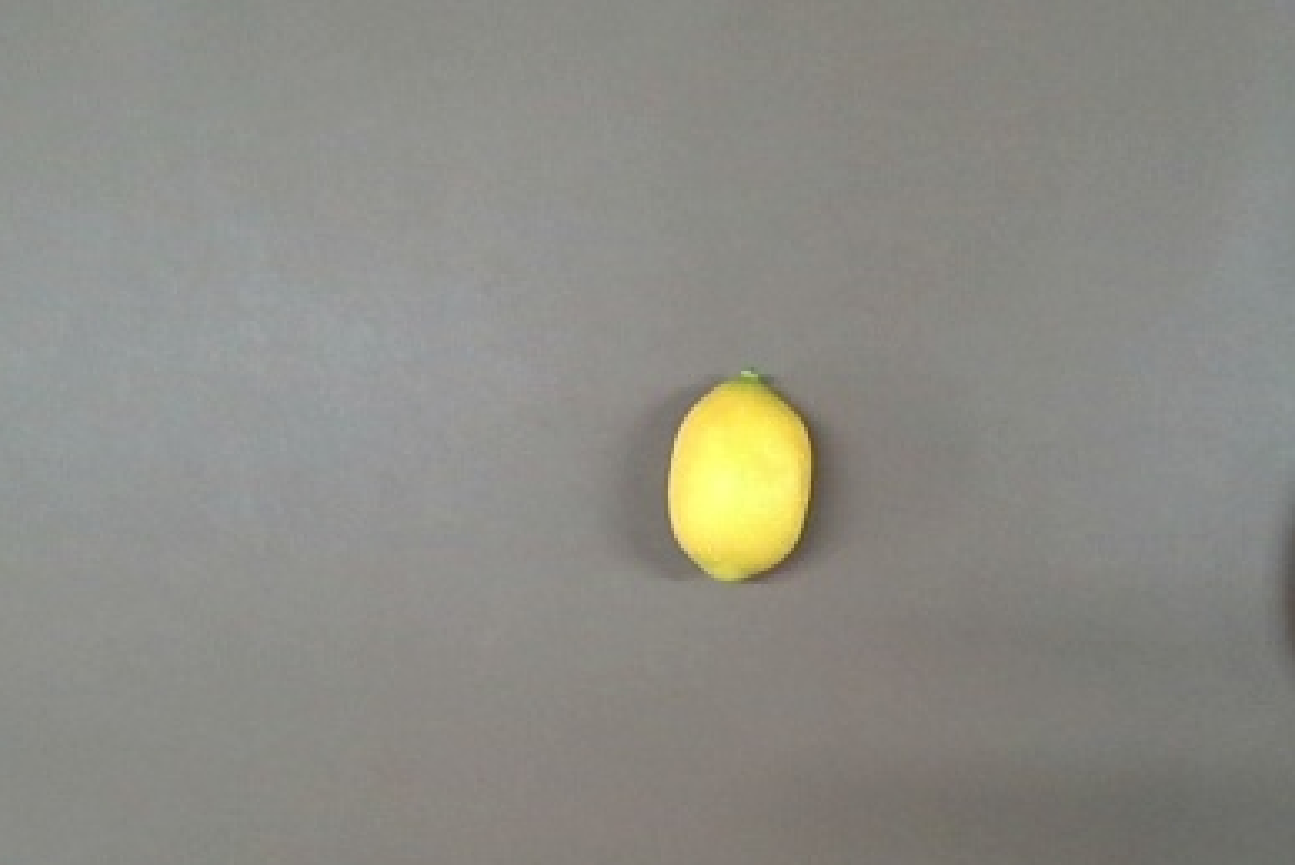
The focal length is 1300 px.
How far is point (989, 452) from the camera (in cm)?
60.5
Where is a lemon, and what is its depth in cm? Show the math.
Pixel: (742, 452)
Opposite edges: (739, 375), (739, 579)
Size in pixels = 579 - 375 = 204 px
Real size ≈ 9.0 cm
Depth = focal length * real size / size in pixels = 1300 * 9.0 / 204 = 57.4 cm
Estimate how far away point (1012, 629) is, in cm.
61.3
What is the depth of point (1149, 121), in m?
0.59
